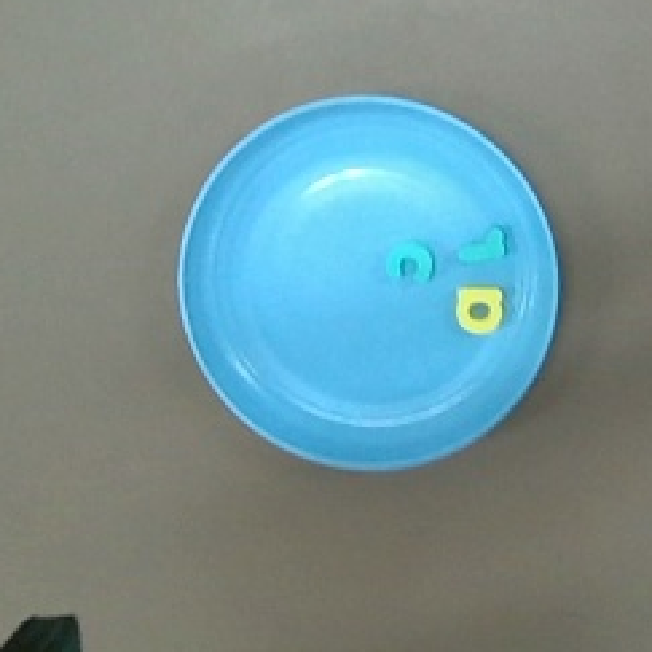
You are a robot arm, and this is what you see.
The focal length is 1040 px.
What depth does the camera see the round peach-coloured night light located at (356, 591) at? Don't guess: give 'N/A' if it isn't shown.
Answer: N/A
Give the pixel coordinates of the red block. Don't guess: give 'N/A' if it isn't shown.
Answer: N/A
